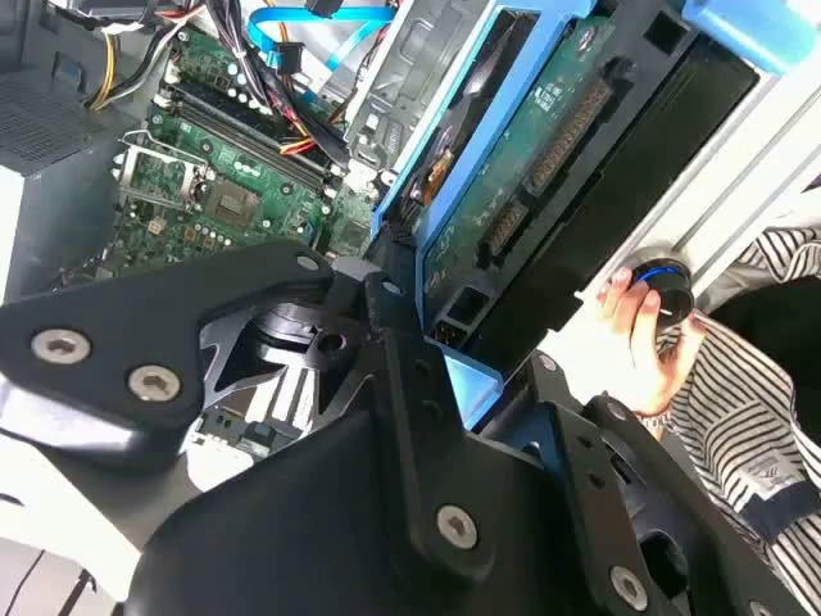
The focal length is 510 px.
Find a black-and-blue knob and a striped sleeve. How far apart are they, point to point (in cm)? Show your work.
Black-and-blue knob: at (663, 289), depth ≈ 46.3 cm
Striped sleeve: at (756, 424), depth ≈ 70.8 cm
Difference across the image ≈ 31.4 cm
Depth difference = 70.8 - 46.3 = 24.5 cm
Straight-line distance = √(difference across the image² + depth difference²) = √(31.4² + 24.5²) = 39.8 cm
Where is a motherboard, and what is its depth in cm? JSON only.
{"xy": [217, 194], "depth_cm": 45.7}
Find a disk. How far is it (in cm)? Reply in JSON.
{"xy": [539, 167], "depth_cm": 10.8}
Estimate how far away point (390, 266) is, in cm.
13.9
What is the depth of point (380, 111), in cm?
28.8
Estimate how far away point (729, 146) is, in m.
0.443
